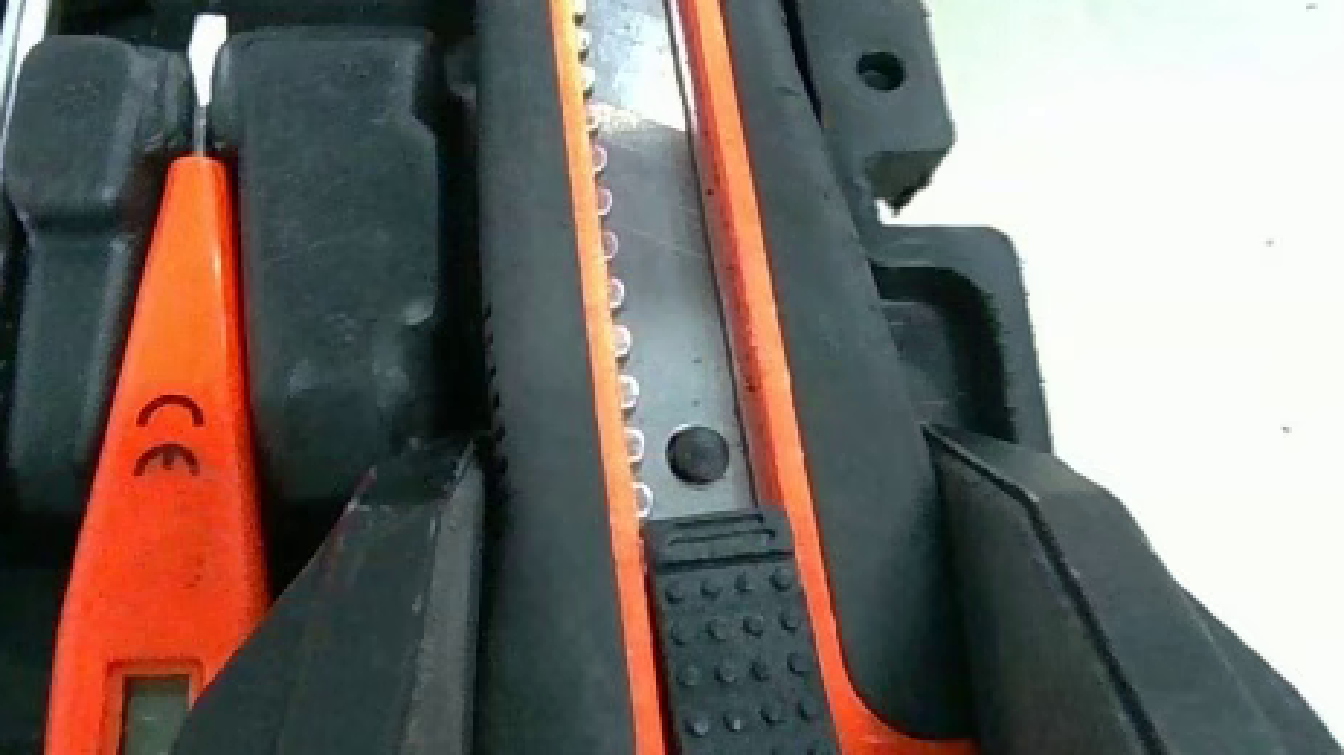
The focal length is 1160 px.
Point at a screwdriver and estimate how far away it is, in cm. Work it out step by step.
Location: (166, 582)
Edge pixels: (76, 549), (266, 592)
Span in the image = sqrt((266 - 76)**2 + (592 - 549)**2) = 195 px
Actual span ~ 1.5 cm
Depth = focal length * actual span / span in the image = 1160 * 1.5 / 195 = 8.9 cm
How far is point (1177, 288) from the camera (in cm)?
13.4
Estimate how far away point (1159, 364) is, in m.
0.129
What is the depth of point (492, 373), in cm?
9.9
